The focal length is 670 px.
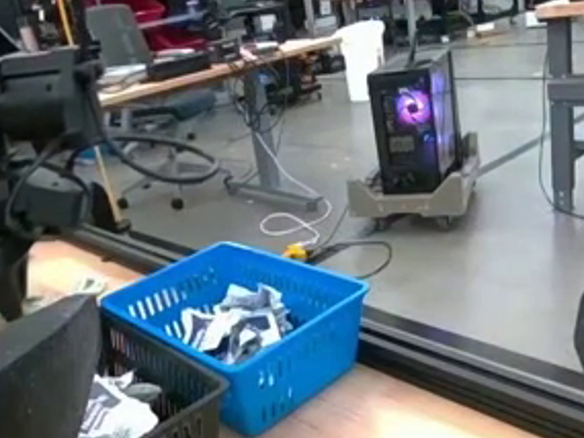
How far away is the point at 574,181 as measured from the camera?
8.627 ft

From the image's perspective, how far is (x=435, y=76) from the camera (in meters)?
2.451

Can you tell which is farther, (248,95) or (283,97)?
(283,97)

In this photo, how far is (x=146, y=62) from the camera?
2.831 meters

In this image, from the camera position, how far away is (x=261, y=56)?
269.4 centimetres

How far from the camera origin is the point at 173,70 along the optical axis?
2605mm

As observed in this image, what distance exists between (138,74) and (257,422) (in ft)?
7.871

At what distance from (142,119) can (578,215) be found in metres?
2.290

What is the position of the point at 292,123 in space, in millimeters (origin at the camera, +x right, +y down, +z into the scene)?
(-4, -593, 4119)

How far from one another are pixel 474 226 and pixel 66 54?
7.383ft

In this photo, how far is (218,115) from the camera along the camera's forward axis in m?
4.066

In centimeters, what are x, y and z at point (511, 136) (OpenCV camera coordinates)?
(110.1, -41.9, 336.0)

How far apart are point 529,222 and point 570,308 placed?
65.4cm

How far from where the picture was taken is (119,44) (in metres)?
2.859

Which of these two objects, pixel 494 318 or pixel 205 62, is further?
pixel 205 62

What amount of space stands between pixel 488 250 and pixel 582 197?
1.876ft

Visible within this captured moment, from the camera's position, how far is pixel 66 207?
0.530 metres

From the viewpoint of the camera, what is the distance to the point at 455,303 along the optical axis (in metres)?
2.052

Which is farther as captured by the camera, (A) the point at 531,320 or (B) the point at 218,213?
(B) the point at 218,213

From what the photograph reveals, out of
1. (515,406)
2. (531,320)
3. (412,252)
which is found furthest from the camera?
(412,252)

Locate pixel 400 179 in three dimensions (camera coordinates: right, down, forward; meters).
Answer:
(0.420, -0.157, 2.598)

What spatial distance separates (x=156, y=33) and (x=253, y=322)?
3.383 metres

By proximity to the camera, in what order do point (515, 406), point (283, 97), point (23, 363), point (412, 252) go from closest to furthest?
1. point (23, 363)
2. point (515, 406)
3. point (412, 252)
4. point (283, 97)
